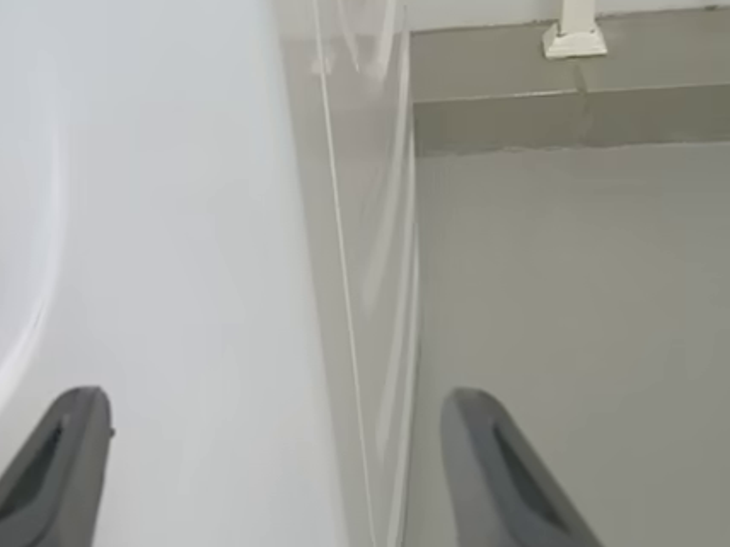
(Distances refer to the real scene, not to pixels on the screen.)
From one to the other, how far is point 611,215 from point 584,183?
7.7 cm

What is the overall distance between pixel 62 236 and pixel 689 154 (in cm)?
94.1

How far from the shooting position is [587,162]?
42.13 inches

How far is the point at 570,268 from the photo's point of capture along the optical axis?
0.89 meters

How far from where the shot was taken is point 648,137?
108.7 centimetres

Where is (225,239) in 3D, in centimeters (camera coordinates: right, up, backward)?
(-4.4, 1.1, -25.9)

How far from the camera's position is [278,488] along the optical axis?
0.32 metres

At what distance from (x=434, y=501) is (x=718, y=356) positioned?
0.30 m

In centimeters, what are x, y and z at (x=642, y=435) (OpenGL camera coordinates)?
(21.5, -12.9, -68.9)

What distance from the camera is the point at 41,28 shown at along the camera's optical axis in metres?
0.23

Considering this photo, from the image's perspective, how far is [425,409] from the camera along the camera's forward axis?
70.9 cm

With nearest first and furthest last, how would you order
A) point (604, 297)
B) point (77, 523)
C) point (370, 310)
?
point (77, 523), point (370, 310), point (604, 297)

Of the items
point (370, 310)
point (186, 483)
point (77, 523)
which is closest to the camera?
point (77, 523)

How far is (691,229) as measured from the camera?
0.93 meters

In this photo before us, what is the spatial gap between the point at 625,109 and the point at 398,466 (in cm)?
66.3

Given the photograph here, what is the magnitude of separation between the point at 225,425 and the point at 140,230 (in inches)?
3.37

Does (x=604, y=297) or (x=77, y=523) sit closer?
(x=77, y=523)

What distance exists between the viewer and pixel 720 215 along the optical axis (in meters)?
0.94

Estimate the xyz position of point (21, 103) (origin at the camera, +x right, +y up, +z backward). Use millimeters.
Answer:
(-109, 55, -258)

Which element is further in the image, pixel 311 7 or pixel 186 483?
pixel 186 483

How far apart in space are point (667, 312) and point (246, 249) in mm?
641

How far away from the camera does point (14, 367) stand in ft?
0.99

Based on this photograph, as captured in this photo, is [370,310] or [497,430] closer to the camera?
[497,430]
